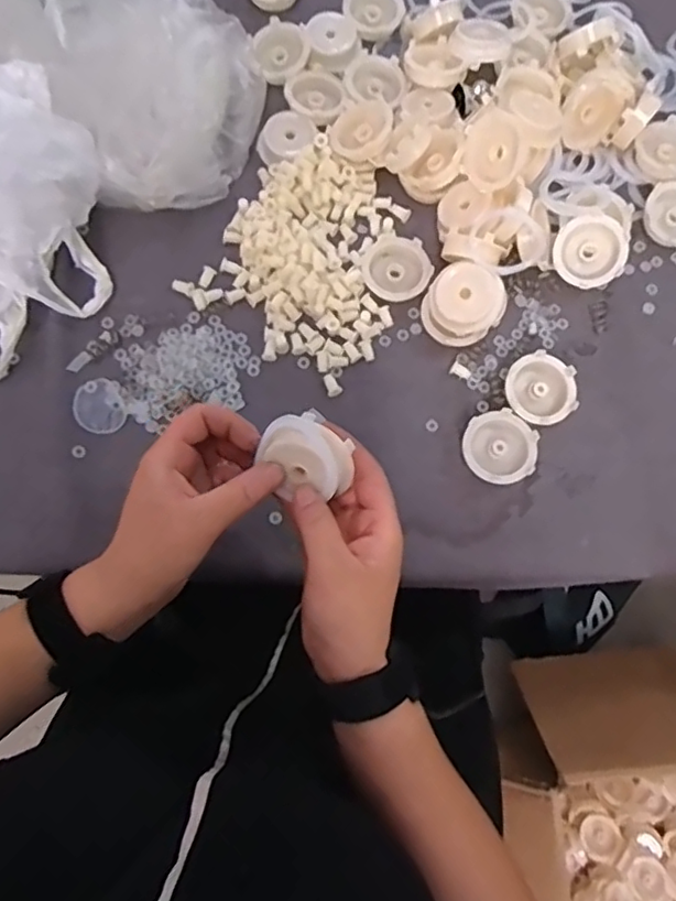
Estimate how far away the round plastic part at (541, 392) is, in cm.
49.4
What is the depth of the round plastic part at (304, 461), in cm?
36.0
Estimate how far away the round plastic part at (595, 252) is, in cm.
50.5
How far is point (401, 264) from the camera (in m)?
0.508
